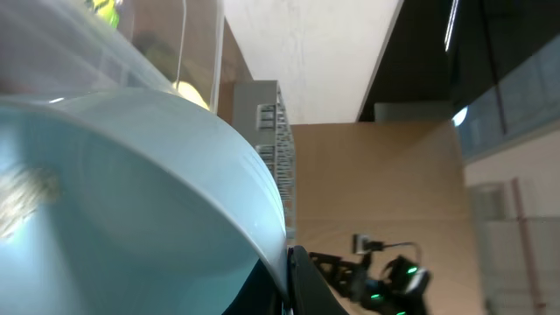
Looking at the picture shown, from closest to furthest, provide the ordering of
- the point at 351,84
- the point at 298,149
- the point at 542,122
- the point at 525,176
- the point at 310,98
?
1. the point at 351,84
2. the point at 310,98
3. the point at 298,149
4. the point at 542,122
5. the point at 525,176

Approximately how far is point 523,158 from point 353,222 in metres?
2.015

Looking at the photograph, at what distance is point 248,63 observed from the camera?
0.775m

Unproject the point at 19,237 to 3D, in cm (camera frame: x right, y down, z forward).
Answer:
(-9.4, 2.9, 10.1)

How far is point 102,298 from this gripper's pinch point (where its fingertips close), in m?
0.084

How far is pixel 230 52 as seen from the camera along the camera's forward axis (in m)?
0.623

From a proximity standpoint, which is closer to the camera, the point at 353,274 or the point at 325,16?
the point at 353,274

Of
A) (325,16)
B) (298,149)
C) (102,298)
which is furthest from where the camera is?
(298,149)

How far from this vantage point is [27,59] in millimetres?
176

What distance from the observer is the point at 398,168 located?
3.757 ft

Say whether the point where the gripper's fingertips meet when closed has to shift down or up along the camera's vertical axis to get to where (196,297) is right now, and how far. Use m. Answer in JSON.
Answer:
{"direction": "down", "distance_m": 0.030}

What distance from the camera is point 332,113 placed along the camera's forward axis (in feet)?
3.735

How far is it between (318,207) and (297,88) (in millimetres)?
487

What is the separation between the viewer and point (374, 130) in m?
1.197

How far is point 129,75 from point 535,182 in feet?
9.392

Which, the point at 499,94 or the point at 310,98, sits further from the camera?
the point at 499,94

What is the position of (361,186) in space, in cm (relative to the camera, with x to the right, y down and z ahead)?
(31.9, 11.5, 114.4)

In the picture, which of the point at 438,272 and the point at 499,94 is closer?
the point at 438,272

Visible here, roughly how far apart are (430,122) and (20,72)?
1274 millimetres

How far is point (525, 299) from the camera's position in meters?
2.423

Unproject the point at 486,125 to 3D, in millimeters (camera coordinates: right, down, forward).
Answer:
(1850, -297, 2558)

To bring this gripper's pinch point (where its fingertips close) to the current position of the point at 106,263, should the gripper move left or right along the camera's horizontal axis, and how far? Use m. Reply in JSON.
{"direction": "left", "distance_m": 0.077}

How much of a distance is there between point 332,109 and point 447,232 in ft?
2.092

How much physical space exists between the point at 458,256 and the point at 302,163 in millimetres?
683

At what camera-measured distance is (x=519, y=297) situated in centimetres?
247.7

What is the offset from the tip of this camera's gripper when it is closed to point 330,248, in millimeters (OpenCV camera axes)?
(186, 314, 1002)

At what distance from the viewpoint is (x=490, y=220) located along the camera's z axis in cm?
268.9
